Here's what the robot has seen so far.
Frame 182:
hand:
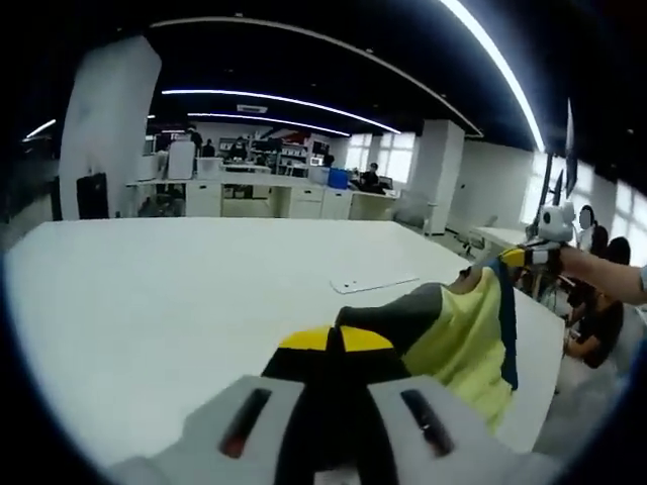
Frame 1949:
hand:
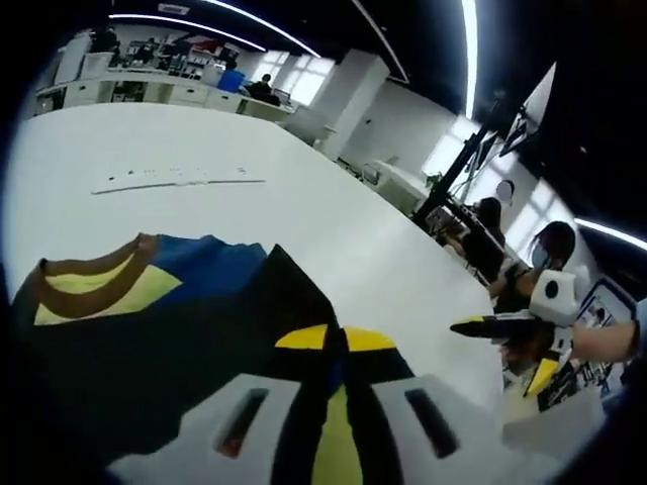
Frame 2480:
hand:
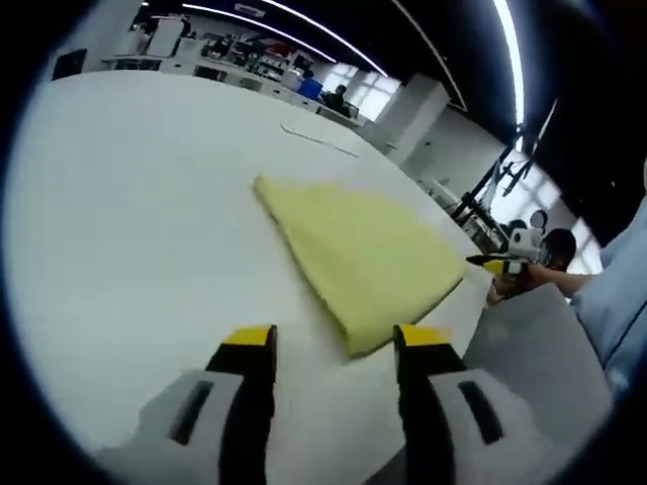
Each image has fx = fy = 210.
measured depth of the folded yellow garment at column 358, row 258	0.7 ft
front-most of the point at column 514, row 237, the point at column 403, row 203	the point at column 514, row 237
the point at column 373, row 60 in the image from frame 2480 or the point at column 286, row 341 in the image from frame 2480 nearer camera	the point at column 286, row 341 in the image from frame 2480
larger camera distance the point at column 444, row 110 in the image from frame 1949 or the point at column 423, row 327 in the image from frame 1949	the point at column 444, row 110 in the image from frame 1949
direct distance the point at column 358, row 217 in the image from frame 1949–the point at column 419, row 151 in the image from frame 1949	14.4 ft
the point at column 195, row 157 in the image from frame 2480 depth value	0.7 ft
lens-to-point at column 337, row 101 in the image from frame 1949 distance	11.6 ft
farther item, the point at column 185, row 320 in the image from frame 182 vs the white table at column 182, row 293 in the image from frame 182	the white table at column 182, row 293 in the image from frame 182
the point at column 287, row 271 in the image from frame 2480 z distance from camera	0.6 ft
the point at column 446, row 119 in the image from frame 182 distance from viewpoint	11.6 ft
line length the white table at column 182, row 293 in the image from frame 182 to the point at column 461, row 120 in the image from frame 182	16.5 ft
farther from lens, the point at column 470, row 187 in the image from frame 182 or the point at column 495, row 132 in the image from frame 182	the point at column 470, row 187 in the image from frame 182
